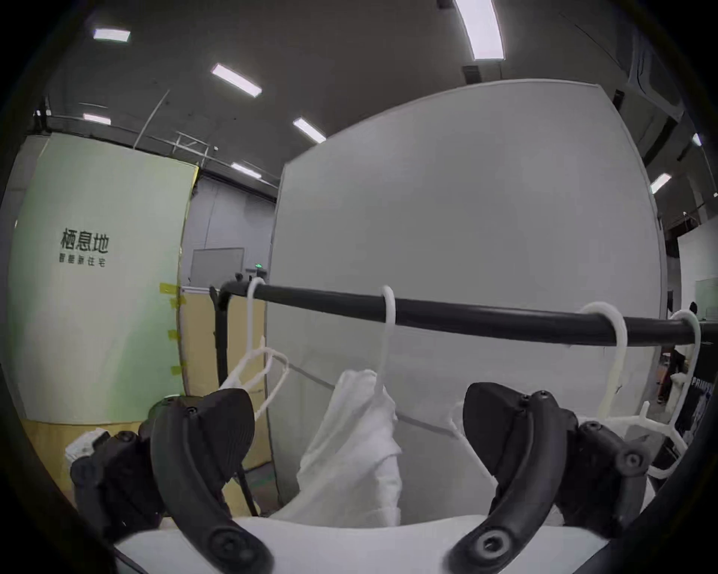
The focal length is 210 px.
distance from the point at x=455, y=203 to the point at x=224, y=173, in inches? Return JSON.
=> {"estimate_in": 259.0}
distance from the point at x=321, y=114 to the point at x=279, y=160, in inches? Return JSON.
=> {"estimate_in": 89.0}
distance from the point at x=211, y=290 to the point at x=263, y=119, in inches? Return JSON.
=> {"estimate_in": 218.9}
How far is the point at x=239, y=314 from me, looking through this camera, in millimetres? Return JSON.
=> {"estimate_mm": 1173}
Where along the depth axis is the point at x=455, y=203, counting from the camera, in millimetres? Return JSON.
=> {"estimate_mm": 385}
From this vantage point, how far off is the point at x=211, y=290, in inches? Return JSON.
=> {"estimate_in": 15.2}
